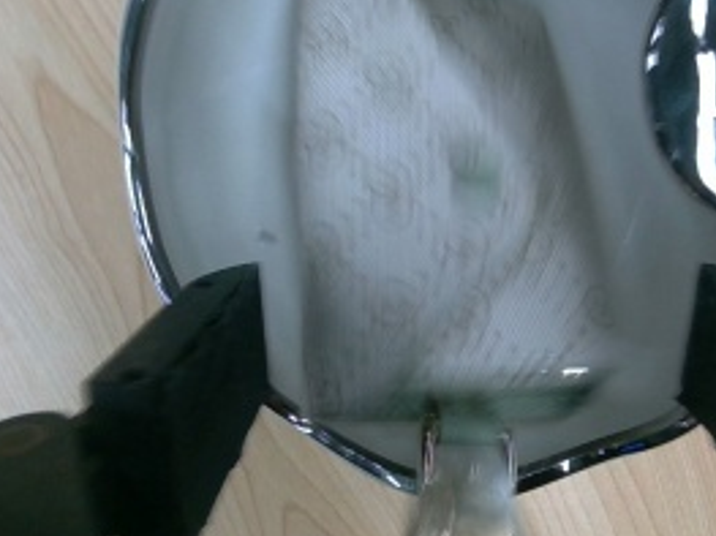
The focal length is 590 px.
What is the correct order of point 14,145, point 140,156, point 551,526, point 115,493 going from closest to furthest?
point 115,493
point 140,156
point 14,145
point 551,526

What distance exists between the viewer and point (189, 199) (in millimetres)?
128

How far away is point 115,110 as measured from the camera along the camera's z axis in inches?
7.08

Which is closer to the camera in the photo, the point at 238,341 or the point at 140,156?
the point at 238,341

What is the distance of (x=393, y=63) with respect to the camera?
0.118m

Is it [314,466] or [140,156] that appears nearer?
[140,156]

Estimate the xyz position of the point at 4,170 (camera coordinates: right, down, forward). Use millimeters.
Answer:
(-100, -28, 180)

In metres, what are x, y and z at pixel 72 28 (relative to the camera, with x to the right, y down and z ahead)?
(-0.080, -0.068, 0.175)

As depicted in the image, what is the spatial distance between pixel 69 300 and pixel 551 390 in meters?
0.145

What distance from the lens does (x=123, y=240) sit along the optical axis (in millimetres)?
187

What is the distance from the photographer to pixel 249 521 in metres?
0.209

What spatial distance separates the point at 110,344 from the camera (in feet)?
0.631

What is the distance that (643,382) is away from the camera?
0.366ft

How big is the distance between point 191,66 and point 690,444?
226 mm

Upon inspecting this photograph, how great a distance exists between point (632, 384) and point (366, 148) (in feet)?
0.235

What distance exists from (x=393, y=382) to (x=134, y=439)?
6.4 cm

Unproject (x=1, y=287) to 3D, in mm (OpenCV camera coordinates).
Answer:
(-103, 5, 186)

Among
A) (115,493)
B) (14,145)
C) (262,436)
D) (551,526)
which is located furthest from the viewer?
(551,526)

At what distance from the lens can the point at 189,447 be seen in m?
0.072

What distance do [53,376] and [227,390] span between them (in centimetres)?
13.2

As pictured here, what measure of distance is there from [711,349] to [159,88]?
0.348 ft

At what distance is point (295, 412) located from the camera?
12.4 cm

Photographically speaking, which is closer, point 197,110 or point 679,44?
point 679,44
